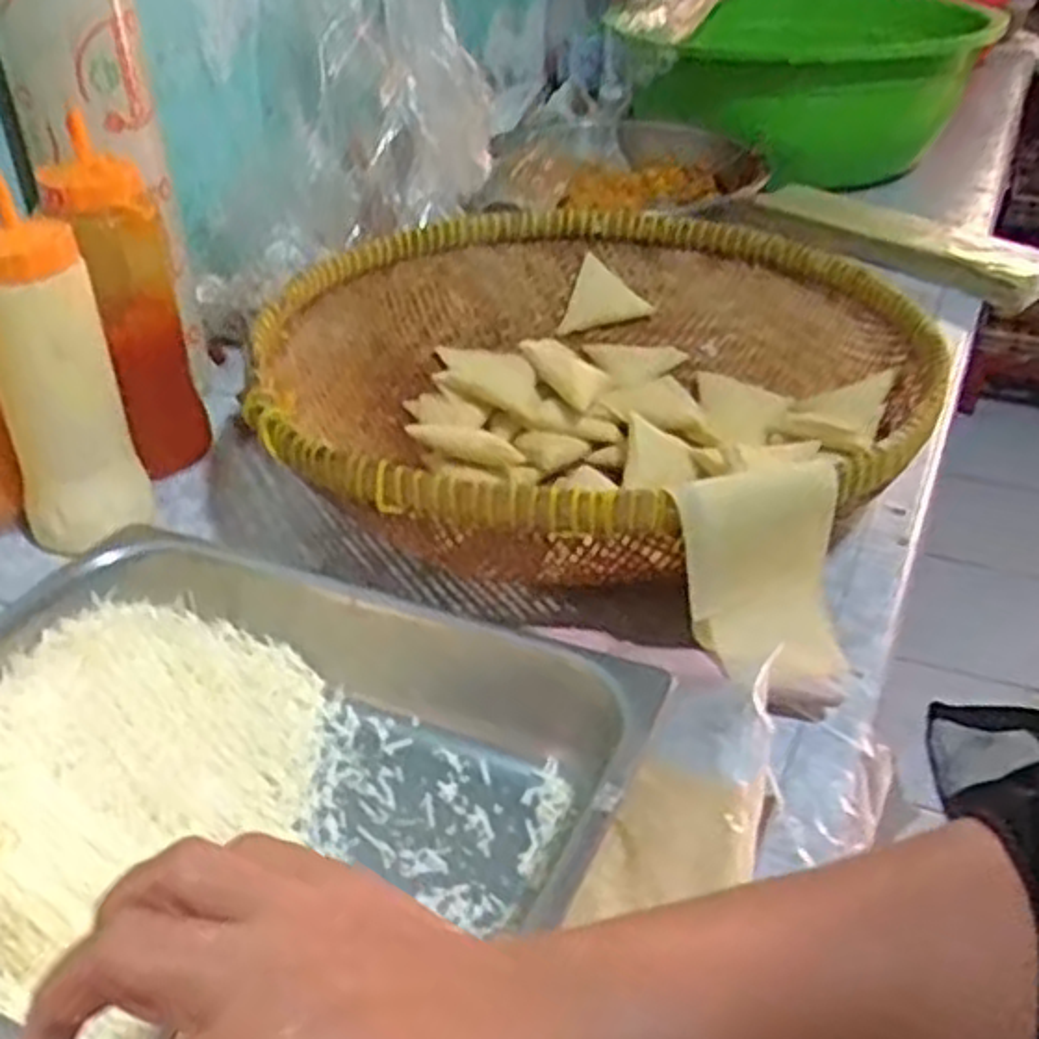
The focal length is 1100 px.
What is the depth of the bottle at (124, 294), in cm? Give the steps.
Endpoints: (68, 114), (202, 459)
Actual size ≈ 24.5 cm
Size in pixels = √((202 − 68)² + (459 − 114)²) = 370 px
Depth = focal length × actual size / size in pixels = 1100 × 24.5 / 370 = 72.8 cm
